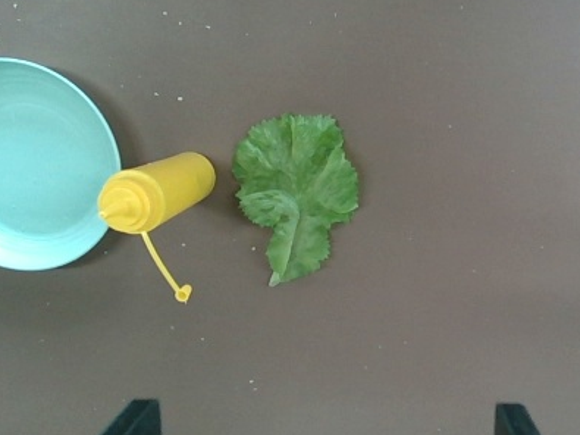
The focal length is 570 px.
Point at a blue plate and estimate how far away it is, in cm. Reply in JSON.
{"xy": [12, 155], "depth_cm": 54.1}
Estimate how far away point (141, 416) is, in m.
0.14
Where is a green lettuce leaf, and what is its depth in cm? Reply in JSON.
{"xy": [294, 171], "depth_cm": 53.4}
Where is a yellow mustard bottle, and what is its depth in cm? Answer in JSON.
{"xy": [140, 199], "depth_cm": 39.8}
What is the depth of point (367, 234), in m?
0.56
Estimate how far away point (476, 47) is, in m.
0.52
